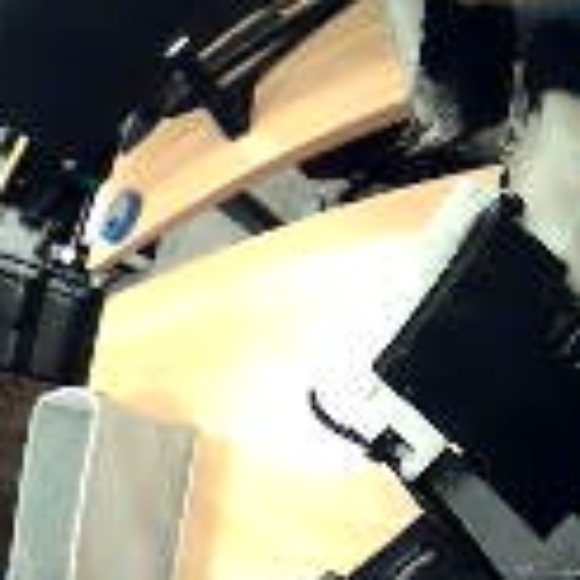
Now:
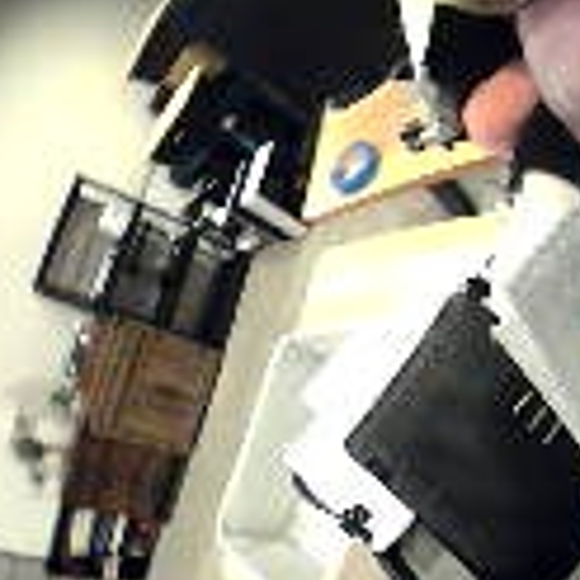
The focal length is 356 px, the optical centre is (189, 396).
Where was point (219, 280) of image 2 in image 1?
[75, 319]
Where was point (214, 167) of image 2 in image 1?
[59, 207]
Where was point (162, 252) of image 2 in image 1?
[14, 296]
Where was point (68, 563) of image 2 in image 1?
out of view
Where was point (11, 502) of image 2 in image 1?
out of view
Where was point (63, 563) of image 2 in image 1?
out of view
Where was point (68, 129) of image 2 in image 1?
out of view
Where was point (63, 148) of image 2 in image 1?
out of view
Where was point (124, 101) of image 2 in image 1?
out of view
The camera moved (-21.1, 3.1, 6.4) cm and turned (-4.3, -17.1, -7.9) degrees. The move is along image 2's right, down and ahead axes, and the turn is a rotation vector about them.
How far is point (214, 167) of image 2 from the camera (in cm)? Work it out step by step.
In image 1: (59, 207)
Lens distortion: too large to triangulate
Depth by eye ≈ 236.7 cm
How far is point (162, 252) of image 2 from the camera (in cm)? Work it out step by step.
In image 1: (14, 296)
Lens distortion: too large to triangulate
Depth by eye ≈ 272.8 cm
